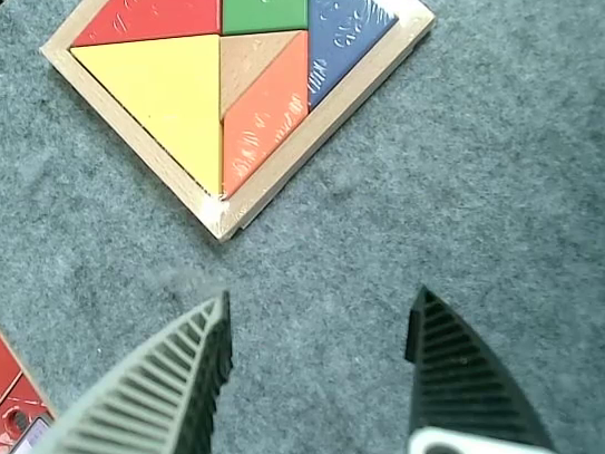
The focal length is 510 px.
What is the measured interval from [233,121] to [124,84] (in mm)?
57

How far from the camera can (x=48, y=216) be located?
243mm

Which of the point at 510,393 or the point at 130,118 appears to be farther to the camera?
the point at 130,118

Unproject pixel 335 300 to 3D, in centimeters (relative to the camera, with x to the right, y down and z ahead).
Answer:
(1.4, 3.2, 21.6)

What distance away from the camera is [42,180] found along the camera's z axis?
245 millimetres

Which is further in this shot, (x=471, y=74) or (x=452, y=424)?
(x=471, y=74)

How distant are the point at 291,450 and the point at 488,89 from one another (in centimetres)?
17.2

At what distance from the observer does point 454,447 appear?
8.5cm

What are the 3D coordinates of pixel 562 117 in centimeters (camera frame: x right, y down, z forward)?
(10.3, -4.4, 20.8)

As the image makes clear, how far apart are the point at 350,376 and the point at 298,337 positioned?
2.7cm

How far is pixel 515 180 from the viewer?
0.686ft

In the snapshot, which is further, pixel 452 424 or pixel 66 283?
pixel 66 283

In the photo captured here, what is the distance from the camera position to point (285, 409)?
21.5 centimetres

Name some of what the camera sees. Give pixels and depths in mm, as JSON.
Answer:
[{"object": "square wooden tray", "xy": [134, 129], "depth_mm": 231}, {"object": "grey carpet", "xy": [507, 181], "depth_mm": 210}]

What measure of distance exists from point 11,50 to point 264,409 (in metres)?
0.219

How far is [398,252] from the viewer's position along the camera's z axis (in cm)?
21.4

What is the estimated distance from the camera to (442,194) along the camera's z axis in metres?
0.214

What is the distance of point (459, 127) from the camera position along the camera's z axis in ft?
0.706
